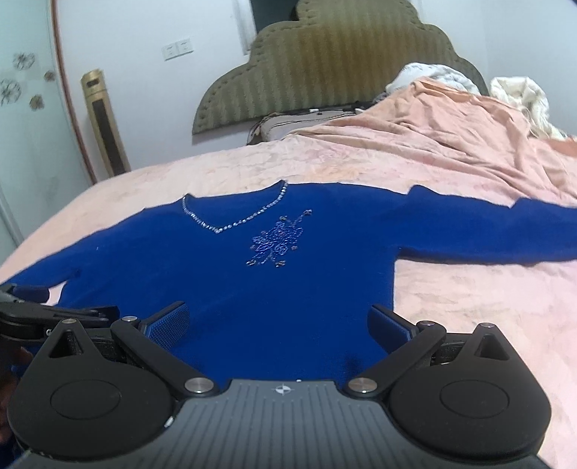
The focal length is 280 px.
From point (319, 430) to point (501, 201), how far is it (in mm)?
393

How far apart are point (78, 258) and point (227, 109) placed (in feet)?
4.149

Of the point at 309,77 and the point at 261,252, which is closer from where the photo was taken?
the point at 261,252

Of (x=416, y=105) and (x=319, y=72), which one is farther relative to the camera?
(x=319, y=72)

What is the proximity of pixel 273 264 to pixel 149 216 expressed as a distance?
0.286 m

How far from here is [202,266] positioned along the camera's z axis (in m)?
0.300

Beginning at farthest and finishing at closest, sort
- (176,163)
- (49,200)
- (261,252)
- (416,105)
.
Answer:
(49,200) > (176,163) > (416,105) > (261,252)

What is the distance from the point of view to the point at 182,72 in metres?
1.271

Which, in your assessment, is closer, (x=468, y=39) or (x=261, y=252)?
(x=261, y=252)

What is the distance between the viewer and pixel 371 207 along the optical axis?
13.43 inches

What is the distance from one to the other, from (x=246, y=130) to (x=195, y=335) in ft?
4.801

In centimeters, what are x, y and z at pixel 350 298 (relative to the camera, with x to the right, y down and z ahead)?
(5.2, 5.3, 22.4)

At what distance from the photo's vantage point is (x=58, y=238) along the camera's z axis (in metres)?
0.464

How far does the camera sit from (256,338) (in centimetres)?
20.5

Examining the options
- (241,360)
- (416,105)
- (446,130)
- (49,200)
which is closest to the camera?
(241,360)

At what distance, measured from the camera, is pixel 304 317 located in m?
0.217

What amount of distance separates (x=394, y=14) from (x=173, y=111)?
1.475 m

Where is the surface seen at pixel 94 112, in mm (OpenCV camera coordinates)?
(-973, -620, 1050)

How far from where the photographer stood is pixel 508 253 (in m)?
0.214

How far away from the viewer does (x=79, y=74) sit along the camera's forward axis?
109.9cm

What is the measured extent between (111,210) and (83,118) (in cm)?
128.6

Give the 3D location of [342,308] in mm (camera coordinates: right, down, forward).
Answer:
(44, 60, 217)

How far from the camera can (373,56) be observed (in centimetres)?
135.2
